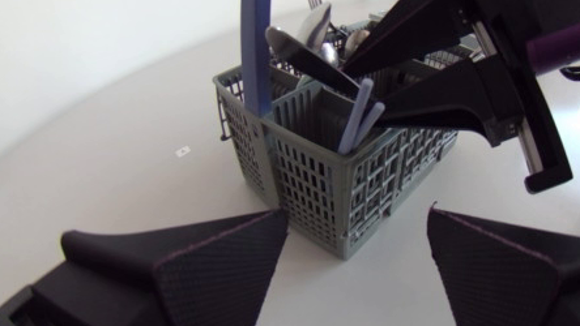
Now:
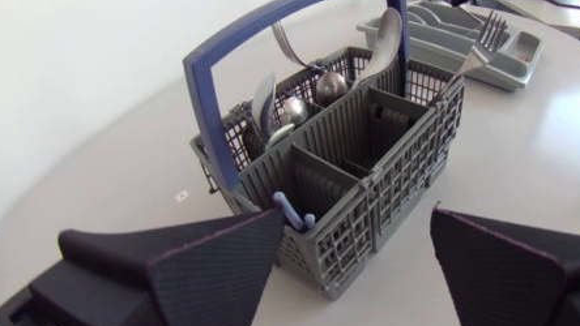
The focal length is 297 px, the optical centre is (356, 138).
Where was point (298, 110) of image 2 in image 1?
[331, 58]
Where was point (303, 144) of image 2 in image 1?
[332, 89]
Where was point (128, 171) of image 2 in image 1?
[127, 126]
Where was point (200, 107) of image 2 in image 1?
[254, 23]
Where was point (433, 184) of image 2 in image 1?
[443, 158]
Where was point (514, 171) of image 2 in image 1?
[519, 155]
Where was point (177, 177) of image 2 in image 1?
[179, 134]
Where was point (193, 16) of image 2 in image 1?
out of view
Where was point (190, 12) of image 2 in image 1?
out of view
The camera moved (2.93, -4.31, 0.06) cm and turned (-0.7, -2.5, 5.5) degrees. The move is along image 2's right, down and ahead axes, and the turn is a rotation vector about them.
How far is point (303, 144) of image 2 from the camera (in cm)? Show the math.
In image 1: (332, 89)
Lens distortion: small
Without the rotation = (332, 89) rotated by (0.7, 2.5, -5.5) degrees = (340, 87)
Shift in y = 87 - 144 = -57 px
Pixels from centre = 87 - 138 = -51 px
Depth = (focal length * move down - pixels from centre * move ahead) / shift = (297 * (-4.31) - (-51) * 0.06) / (-57) = (-1280.07 - (-3.06)) / (-57) = -1277.01 / (-57) = 22.4 cm
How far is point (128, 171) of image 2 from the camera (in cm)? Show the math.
In image 1: (127, 126)
Lens distortion: too large to triangulate
Estimated depth ≈ 37.7 cm
